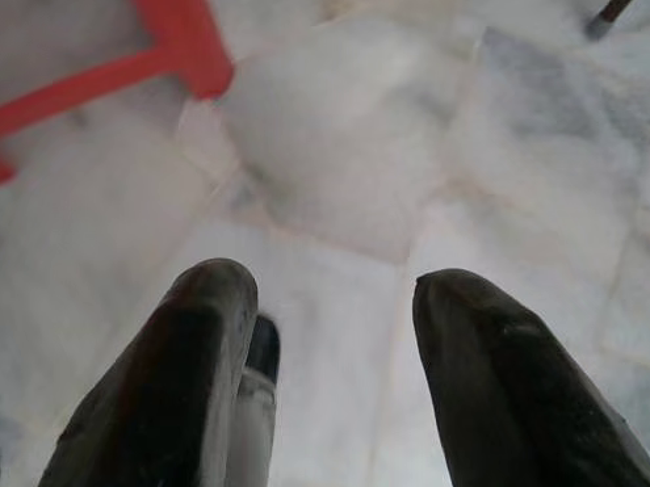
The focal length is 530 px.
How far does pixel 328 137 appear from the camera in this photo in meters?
0.665

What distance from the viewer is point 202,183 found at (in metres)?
0.640

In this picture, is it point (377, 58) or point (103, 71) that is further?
point (377, 58)

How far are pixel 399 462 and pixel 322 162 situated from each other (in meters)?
0.382

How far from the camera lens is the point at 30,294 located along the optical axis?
0.606 meters

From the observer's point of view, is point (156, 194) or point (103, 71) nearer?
point (103, 71)

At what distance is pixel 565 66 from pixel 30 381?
2.548 feet

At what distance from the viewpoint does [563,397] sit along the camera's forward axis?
62mm

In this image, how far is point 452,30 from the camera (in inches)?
27.36

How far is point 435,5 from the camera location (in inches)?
27.33

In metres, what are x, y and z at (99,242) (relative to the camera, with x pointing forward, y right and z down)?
(0.620, -0.270, -0.001)

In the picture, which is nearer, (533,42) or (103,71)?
(103,71)

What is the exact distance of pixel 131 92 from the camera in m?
0.634

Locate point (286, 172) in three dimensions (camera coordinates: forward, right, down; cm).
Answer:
(65.5, -4.8, -8.7)

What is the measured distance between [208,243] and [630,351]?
56.4 cm

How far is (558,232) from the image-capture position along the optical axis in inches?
27.54

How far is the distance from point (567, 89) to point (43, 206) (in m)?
0.678

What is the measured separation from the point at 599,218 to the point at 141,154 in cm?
59.1

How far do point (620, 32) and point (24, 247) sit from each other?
2.661ft

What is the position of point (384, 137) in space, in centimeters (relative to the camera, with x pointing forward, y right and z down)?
(67.4, 7.3, -13.4)

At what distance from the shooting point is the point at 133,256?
0.624 metres
